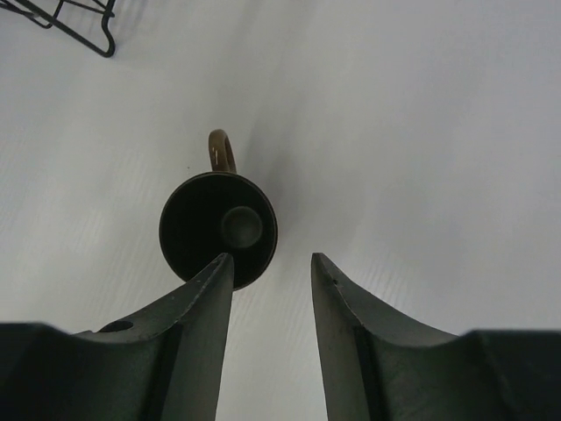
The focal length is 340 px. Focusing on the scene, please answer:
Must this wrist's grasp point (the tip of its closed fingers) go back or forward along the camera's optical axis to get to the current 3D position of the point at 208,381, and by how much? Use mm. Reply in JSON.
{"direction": "back", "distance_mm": 57}

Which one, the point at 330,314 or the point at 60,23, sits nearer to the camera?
the point at 330,314

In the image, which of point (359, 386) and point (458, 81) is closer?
point (359, 386)

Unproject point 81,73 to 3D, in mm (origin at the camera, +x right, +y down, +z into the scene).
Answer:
(-164, -116, 280)

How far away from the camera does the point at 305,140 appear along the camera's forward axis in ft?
0.880

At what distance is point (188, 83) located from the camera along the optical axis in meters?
0.274

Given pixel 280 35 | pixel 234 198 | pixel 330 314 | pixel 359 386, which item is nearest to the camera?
pixel 359 386

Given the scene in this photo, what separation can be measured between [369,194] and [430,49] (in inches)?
4.78

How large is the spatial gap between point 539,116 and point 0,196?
1.427 feet

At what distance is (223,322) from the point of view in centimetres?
11.9

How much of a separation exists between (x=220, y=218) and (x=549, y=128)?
259mm

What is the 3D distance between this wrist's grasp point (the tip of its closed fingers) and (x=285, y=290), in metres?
0.126

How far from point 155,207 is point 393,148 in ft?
0.632

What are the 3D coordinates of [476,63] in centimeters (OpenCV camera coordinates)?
(15.0, -11.5, 26.0)

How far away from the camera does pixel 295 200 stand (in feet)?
0.880

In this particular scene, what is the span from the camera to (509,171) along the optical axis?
0.847 feet

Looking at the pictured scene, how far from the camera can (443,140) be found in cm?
26.1

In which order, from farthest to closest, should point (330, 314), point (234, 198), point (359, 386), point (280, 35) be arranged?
point (280, 35)
point (234, 198)
point (330, 314)
point (359, 386)

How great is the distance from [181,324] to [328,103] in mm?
230

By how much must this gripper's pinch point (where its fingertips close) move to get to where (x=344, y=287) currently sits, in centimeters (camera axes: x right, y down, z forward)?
(2.3, 0.2, -4.5)

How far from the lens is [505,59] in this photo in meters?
0.259

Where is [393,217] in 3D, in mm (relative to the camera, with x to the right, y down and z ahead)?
(87, 3, 264)

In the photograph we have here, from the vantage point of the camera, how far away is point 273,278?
0.883 ft

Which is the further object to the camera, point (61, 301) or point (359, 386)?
point (61, 301)

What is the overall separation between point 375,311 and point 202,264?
0.493 ft

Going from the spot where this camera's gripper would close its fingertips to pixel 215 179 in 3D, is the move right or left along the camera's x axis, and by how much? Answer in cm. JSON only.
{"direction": "left", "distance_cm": 3.4}

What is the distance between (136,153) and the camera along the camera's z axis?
0.276m
